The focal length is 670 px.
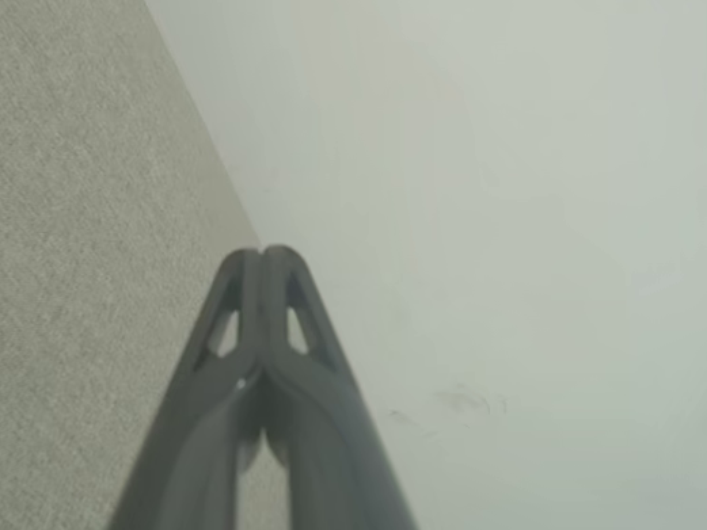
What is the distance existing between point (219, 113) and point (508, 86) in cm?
28.2

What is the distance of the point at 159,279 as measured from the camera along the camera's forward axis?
312 millimetres

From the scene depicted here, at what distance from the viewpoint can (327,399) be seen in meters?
0.077

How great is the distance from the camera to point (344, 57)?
2.026ft

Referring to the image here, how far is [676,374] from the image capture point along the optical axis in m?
0.899

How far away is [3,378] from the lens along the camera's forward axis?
0.202 meters

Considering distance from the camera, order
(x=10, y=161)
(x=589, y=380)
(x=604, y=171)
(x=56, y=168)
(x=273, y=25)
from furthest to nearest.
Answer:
1. (x=589, y=380)
2. (x=604, y=171)
3. (x=273, y=25)
4. (x=56, y=168)
5. (x=10, y=161)

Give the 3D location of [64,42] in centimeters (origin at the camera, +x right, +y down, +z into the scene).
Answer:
(-12.4, -9.6, 26.9)

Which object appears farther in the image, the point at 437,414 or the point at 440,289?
the point at 437,414

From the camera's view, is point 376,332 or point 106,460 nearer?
point 106,460

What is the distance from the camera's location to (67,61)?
0.268 metres

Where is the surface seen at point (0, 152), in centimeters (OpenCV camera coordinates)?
(-12.2, -3.9, 21.6)

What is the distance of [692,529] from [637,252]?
596 millimetres

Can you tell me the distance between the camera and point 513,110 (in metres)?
0.657

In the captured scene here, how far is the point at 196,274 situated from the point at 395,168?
0.382 metres

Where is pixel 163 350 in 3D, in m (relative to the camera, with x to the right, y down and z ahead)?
(-0.087, 0.039, 0.302)

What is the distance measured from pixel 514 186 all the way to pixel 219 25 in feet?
1.131

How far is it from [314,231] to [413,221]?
11.0cm

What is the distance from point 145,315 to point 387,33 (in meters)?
0.410

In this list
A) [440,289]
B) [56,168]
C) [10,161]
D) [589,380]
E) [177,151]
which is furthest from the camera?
[589,380]

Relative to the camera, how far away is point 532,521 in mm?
1117

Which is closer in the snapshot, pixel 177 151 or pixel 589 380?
pixel 177 151

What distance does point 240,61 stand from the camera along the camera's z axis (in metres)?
0.619
